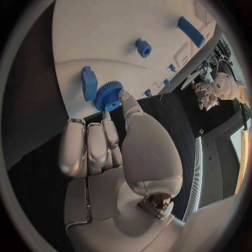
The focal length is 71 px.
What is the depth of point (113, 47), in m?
0.051
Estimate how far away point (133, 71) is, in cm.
11.3
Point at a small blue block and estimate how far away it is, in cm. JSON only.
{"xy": [89, 82], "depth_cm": 6.0}
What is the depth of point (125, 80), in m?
0.124
